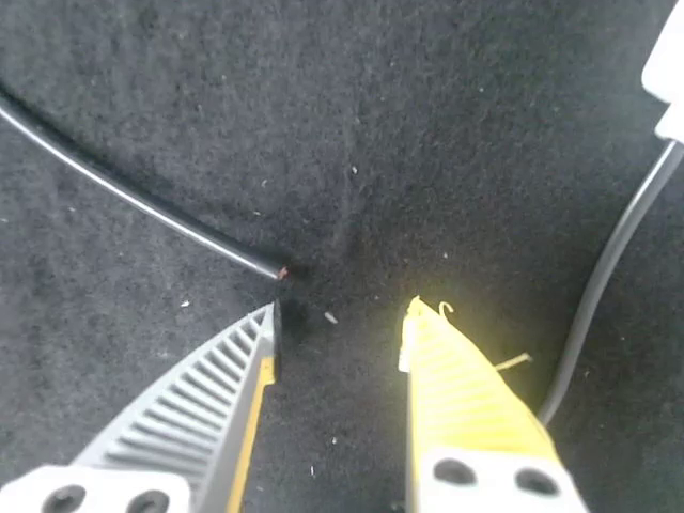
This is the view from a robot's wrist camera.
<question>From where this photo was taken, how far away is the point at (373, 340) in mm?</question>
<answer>131 millimeters.</answer>
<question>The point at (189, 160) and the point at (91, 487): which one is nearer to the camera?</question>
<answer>The point at (91, 487).</answer>
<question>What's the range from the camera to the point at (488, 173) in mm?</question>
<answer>120 millimeters.</answer>
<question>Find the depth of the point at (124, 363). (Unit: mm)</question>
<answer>130 millimeters.</answer>
